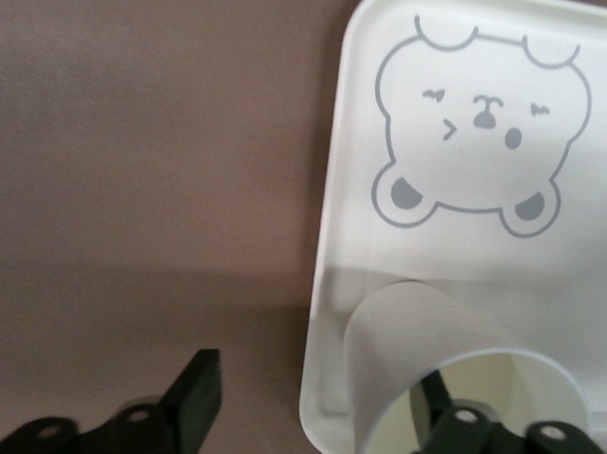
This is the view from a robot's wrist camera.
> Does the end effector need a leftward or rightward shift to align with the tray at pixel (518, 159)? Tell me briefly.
I'm going with right.
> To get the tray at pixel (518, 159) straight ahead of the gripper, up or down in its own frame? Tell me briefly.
Move up.
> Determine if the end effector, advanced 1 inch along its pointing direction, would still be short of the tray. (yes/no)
yes
